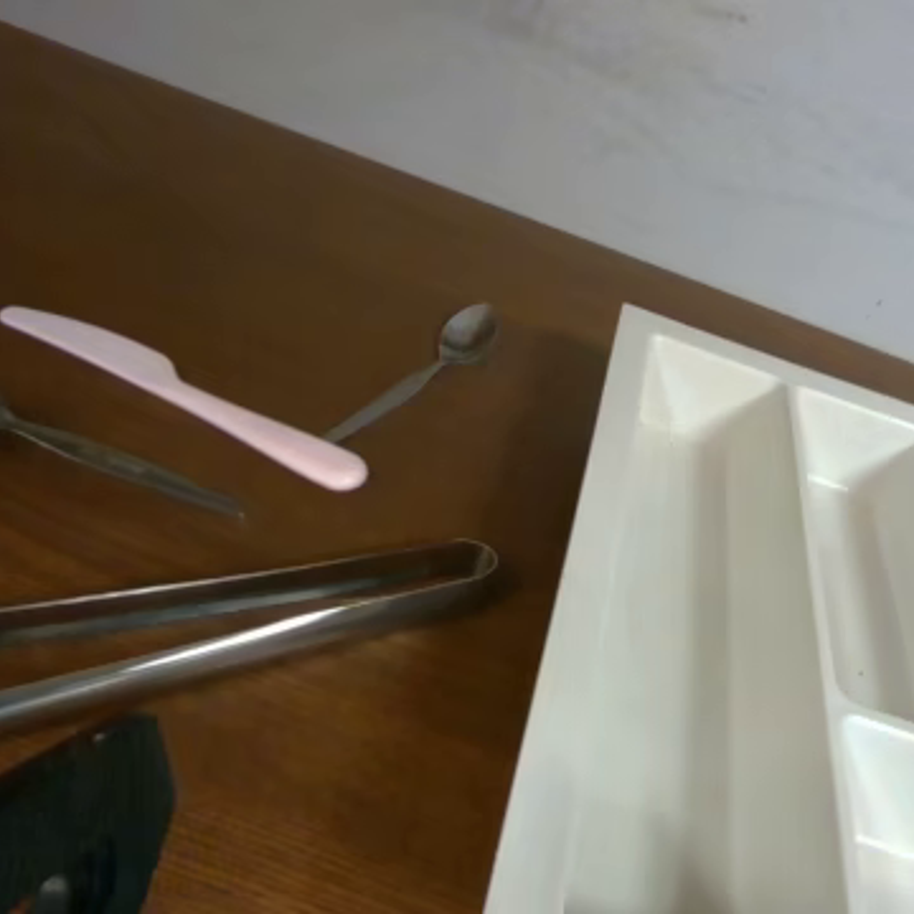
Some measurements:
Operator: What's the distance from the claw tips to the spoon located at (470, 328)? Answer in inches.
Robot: 15.2 inches
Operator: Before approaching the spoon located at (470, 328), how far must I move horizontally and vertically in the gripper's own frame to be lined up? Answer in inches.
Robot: left by 2.1 inches / down by 2.6 inches
